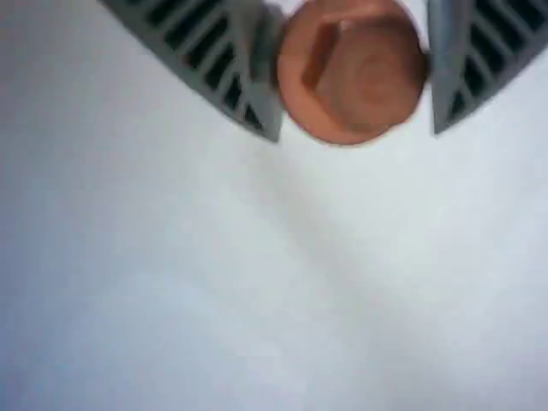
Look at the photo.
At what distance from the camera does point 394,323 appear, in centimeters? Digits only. 20.5
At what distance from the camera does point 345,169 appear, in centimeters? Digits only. 17.1
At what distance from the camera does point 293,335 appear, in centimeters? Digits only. 20.6
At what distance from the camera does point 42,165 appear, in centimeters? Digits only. 16.4
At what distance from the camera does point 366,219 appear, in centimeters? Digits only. 18.2
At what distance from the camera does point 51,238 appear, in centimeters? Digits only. 17.9
